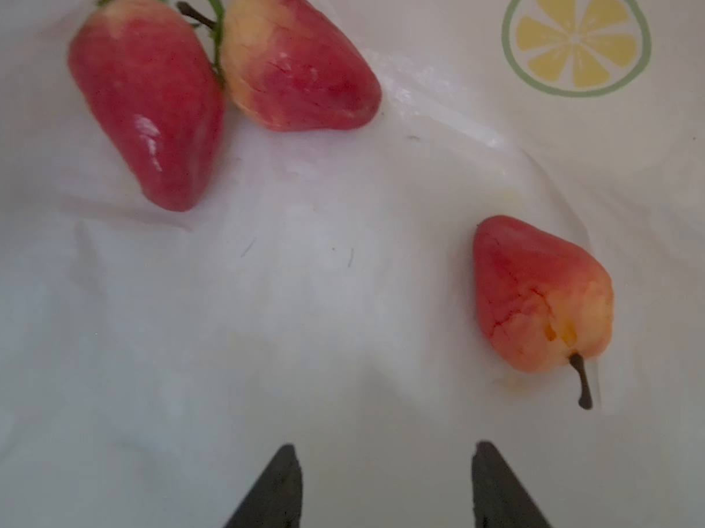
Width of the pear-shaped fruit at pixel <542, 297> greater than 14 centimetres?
no
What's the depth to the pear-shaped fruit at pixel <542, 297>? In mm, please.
roughly 157 millimetres
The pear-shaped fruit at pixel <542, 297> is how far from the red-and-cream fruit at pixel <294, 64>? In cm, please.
roughly 13.3 centimetres
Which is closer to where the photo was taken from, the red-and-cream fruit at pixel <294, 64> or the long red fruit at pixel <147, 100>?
the long red fruit
